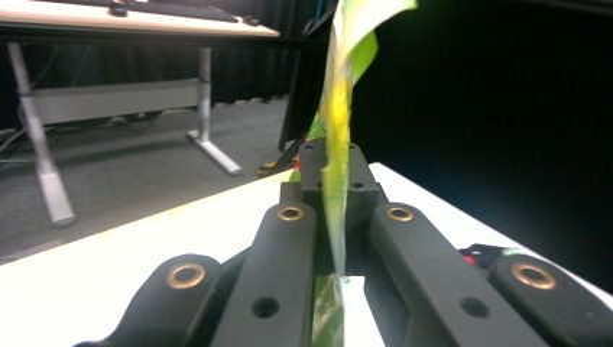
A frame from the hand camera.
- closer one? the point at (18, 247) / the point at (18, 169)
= point at (18, 247)
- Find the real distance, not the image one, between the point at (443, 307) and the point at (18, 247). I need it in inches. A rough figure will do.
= 57
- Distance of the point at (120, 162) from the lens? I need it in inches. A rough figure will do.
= 63
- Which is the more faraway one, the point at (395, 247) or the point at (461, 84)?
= point at (461, 84)
